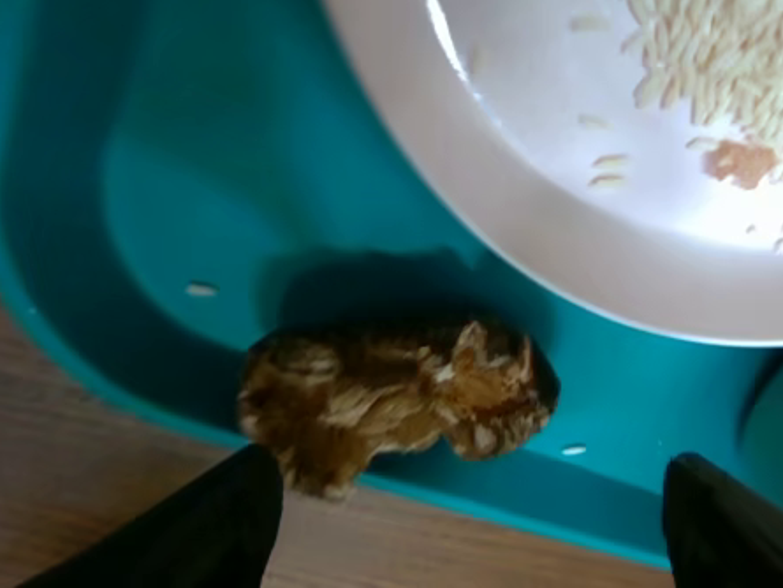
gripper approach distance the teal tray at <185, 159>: 3.6 cm
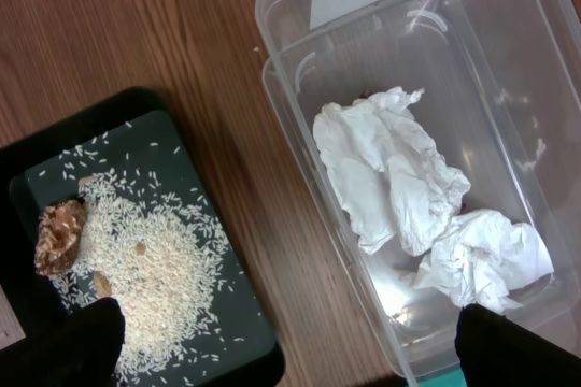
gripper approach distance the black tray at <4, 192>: 20.9 cm
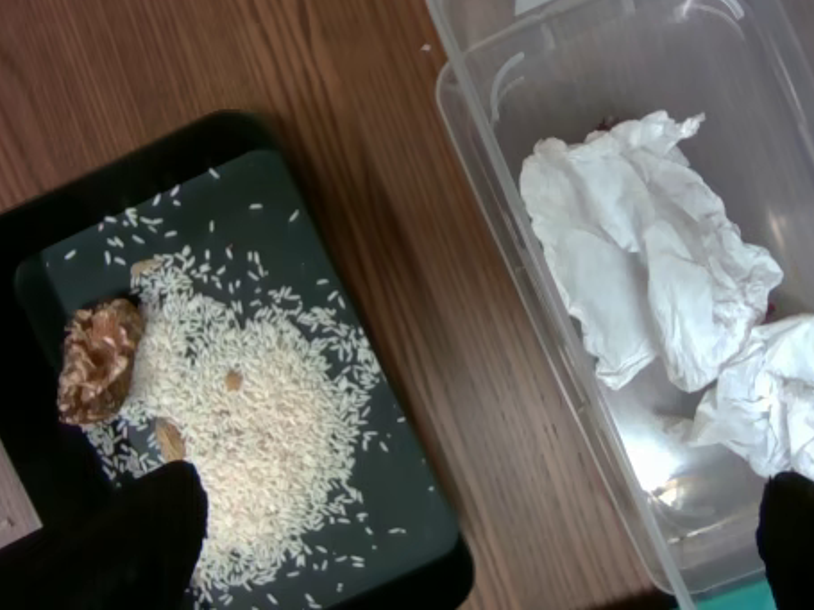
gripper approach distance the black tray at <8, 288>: 20.9 cm
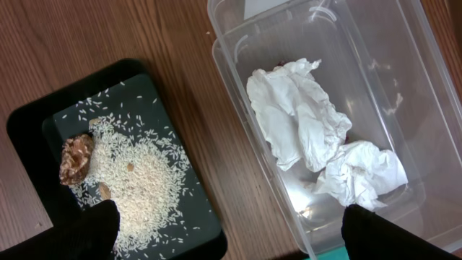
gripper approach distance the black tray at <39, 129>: 20.9 cm
